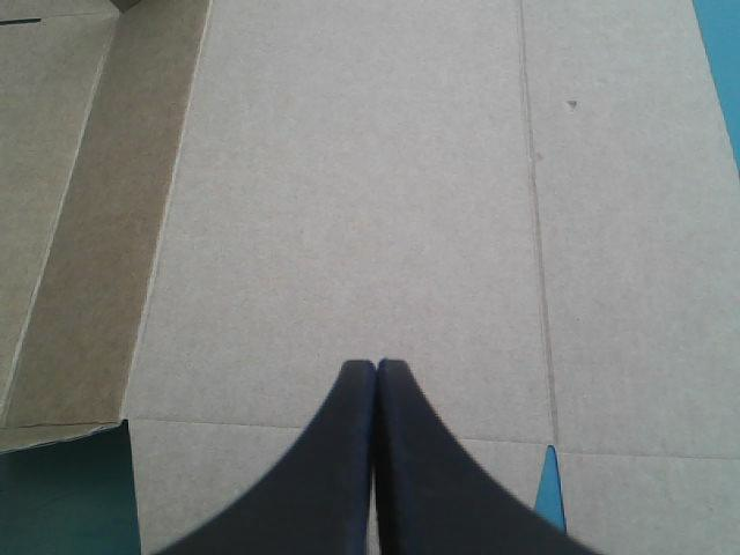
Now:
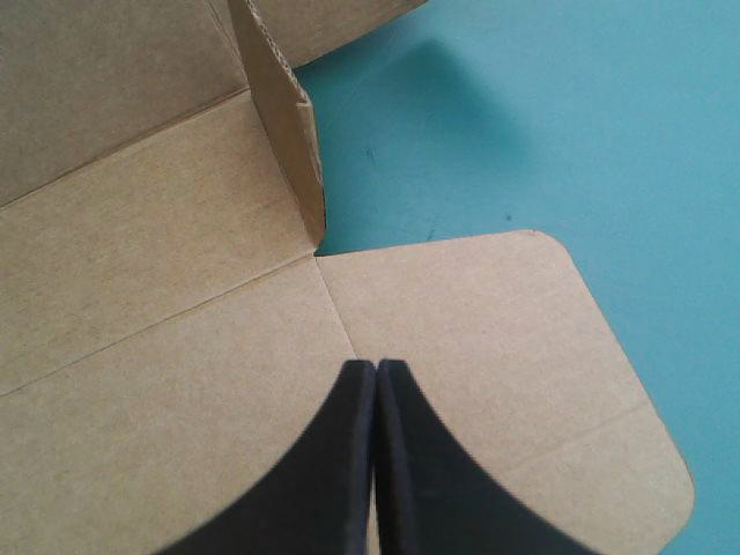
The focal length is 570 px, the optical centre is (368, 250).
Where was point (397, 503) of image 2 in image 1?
on the gripper
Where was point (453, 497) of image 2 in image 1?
on the gripper
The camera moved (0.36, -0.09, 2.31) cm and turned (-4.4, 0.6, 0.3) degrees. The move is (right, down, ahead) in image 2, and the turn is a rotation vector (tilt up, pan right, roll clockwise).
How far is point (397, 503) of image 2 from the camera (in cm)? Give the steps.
Match in image 1: it moves with the camera, so can't triangulate
Depth by eye ≈ 7.1 cm
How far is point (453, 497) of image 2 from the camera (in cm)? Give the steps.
Match in image 1: it moves with the camera, so can't triangulate
Depth by eye ≈ 7.2 cm
